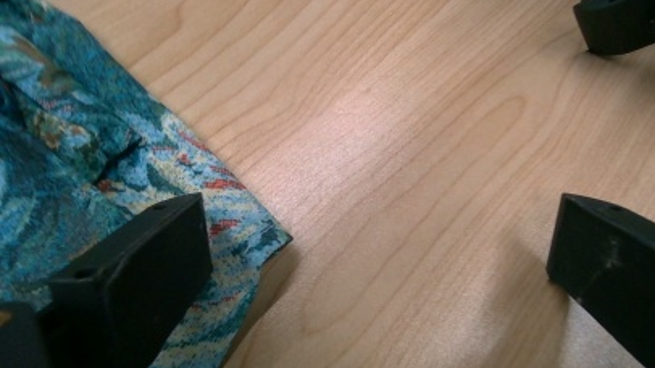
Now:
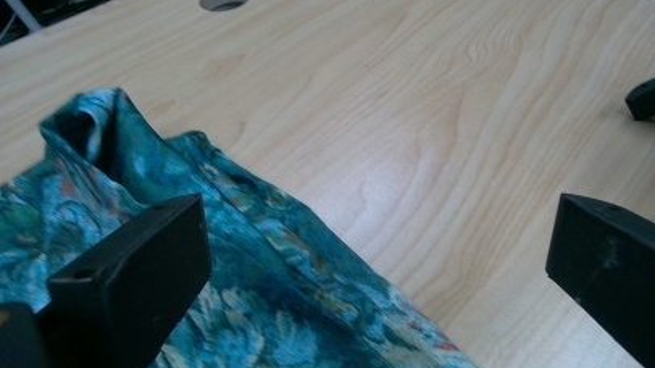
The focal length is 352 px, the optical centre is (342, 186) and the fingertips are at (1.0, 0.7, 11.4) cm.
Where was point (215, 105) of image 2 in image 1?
out of view
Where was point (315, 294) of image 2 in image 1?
[34, 116]
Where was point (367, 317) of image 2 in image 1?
[113, 148]
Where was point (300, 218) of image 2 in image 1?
[57, 31]
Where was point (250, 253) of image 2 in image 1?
out of view
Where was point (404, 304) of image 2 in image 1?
[179, 134]
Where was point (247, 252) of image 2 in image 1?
out of view
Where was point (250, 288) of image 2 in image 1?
out of view
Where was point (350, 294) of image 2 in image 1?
[86, 114]
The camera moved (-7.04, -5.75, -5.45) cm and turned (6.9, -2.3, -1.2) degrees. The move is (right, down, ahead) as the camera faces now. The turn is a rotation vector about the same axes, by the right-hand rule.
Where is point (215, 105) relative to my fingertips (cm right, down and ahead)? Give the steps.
In image 1: out of view, so can't triangulate
Depth by eye ≈ 25.1 cm
Right of the camera = (x − centre x) × depth / focal length = (215 − 342) × 25.1 / 352 = -9.1 cm
Down from the camera = (y − centre y) × depth / focal length = (105 − 186) × 25.1 / 352 = -5.8 cm
Offset = (right, down, depth) − fingertips = (-9.1, -5.8, 25.1) − (1.0, 0.7, 11.4) = (-10.1, -6.5, 13.7) cm
Would closing now pinch that exact spot? no
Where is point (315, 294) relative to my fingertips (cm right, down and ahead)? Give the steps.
In image 1: (34, 116)
Lens distortion: small
With the camera's turn undone = (34, 116) rotated by (-6.9, 2.3, 1.2) degrees = (64, 155)
Parallax in x = 64 − 315 = -251 px
Pixels from centre = 64 − 342 = -278 px
Depth = (focal length × move right − pixels from centre × move ahead) / parallax = (352 × (-7.04) − (-278) × (-5.45)) / (-251) = (-2478.08 − 1515.1) / (-251) = -3993.18 / (-251) = 15.9 cm
Right of the camera = (x − centre x) × depth / focal length = (315 − 342) × 15.9 / 352 = -1.2 cm
Down from the camera = (y − centre y) × depth / focal length = (294 − 186) × 15.9 / 352 = 4.9 cm
Offset = (right, down, depth) − fingertips = (-1.2, 4.9, 15.9) − (1.0, 0.7, 11.4) = (-2.2, 4.2, 4.5) cm
Would closing now pinch that exact spot? no
